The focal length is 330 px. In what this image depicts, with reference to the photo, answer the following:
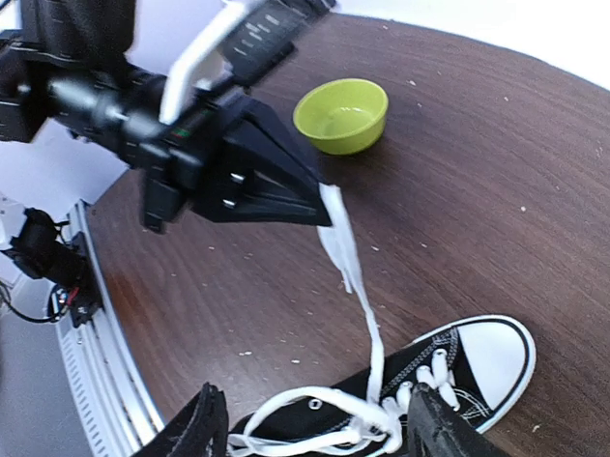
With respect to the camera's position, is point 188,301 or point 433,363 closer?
point 433,363

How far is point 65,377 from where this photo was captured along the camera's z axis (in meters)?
0.355

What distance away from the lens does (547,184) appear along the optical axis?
280mm

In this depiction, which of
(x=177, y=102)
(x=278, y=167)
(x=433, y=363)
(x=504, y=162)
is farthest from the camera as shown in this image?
(x=504, y=162)

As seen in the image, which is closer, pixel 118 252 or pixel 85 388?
pixel 85 388

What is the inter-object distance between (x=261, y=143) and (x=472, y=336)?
193 mm

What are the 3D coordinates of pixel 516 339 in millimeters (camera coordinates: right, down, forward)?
(152, 80, 193)

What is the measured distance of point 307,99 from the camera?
39.6 centimetres

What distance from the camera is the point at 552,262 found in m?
0.241

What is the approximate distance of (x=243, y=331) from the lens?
1.034 ft

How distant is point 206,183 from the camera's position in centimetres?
17.1

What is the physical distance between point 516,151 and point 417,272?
0.626ft

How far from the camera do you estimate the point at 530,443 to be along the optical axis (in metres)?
0.175

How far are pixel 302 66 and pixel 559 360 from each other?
0.577 metres

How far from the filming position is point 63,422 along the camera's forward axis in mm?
315

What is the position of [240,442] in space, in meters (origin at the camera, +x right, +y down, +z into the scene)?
(-0.048, 0.157, 0.204)

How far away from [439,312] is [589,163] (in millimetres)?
253

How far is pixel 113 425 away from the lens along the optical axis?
296mm

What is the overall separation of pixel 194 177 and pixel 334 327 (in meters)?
0.199

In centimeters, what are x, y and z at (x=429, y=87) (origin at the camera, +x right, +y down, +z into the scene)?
(17.5, -19.9, 41.1)

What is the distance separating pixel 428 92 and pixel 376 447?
42.2 cm

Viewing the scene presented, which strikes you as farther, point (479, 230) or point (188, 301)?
point (188, 301)

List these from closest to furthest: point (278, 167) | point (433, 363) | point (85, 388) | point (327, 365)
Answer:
point (278, 167) < point (433, 363) < point (327, 365) < point (85, 388)
